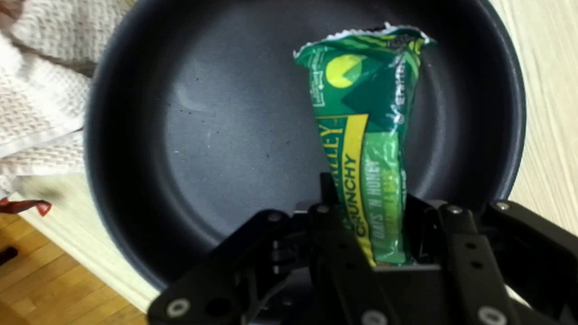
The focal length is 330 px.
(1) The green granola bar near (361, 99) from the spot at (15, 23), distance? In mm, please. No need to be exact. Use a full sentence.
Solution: Measured point to point, the green granola bar near (361, 99) and the spot at (15, 23) are 172 mm apart.
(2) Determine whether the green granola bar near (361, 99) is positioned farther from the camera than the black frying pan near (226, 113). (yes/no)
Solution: no
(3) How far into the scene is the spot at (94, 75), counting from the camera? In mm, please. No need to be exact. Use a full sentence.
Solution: From the viewpoint of this photo, the spot at (94, 75) is 192 mm away.
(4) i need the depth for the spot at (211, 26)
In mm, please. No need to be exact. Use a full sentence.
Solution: From the lens, the spot at (211, 26) is about 223 mm away.
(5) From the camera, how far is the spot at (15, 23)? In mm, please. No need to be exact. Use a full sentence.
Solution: The photo places the spot at (15, 23) at a depth of 162 mm.
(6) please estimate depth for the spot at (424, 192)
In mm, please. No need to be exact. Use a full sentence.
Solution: In camera coordinates, the spot at (424, 192) has a depth of 286 mm.
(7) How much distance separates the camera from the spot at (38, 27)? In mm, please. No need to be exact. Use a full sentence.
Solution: The spot at (38, 27) has a depth from the camera of 164 mm.
